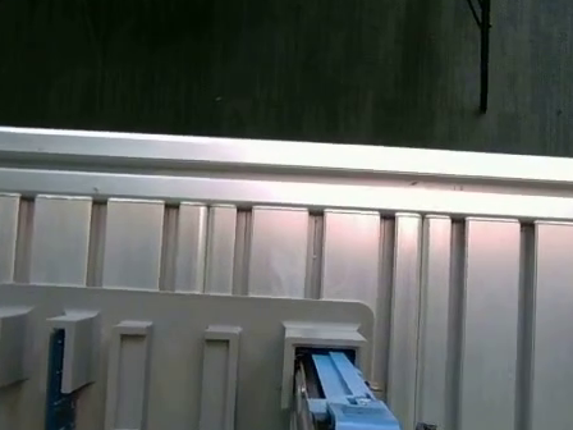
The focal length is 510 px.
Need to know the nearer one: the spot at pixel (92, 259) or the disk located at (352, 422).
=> The disk located at (352, 422).
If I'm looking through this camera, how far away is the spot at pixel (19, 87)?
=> Approximately 1.135 metres.
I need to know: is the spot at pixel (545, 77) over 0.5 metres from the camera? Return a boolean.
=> True
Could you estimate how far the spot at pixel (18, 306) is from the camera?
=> Approximately 0.267 metres.
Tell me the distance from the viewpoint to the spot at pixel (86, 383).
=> Approximately 0.257 metres.
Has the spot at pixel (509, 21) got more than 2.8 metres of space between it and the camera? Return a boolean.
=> False
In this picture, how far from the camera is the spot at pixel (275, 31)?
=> Approximately 1.137 metres.
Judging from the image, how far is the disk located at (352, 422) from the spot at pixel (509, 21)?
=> Approximately 1.239 metres.
